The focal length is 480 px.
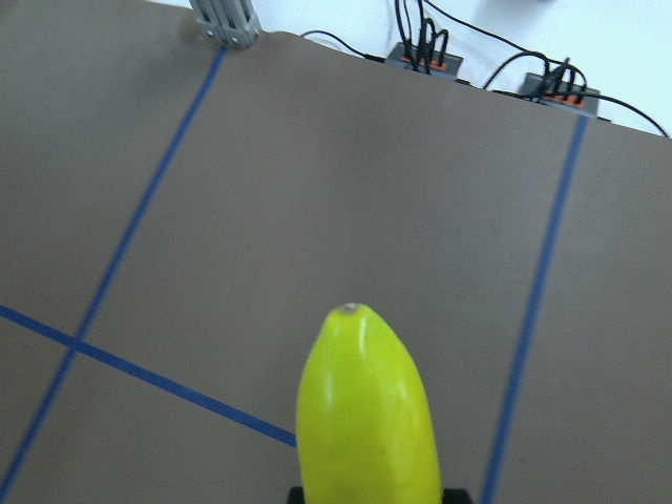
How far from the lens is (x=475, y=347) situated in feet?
1.418

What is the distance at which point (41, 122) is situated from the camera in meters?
0.615

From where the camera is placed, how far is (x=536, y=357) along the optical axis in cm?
42.1

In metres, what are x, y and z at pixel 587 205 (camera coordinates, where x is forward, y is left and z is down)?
(0.461, -0.239, -0.043)

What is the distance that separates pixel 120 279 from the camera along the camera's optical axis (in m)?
0.516

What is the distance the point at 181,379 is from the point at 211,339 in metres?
0.047

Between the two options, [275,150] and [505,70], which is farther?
[505,70]

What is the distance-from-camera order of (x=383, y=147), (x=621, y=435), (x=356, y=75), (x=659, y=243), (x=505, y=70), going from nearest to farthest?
1. (x=621, y=435)
2. (x=659, y=243)
3. (x=383, y=147)
4. (x=356, y=75)
5. (x=505, y=70)

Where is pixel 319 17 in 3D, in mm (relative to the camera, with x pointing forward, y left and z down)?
(743, 26, -357)

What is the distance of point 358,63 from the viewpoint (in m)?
0.561

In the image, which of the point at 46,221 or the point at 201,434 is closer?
the point at 201,434

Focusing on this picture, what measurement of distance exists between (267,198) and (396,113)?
0.555ft

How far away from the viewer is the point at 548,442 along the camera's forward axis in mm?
396

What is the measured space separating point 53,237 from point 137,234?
0.105 metres

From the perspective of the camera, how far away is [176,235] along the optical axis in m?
0.523

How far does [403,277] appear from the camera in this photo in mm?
466

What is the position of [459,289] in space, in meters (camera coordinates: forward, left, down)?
(0.453, -0.115, 0.037)

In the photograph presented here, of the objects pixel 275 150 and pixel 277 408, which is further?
pixel 275 150

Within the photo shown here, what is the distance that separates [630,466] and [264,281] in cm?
35.2

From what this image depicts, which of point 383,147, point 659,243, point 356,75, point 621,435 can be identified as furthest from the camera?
point 356,75

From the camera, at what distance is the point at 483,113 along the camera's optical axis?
51.3cm

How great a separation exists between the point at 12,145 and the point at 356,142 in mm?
440

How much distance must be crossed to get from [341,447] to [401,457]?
1.5cm
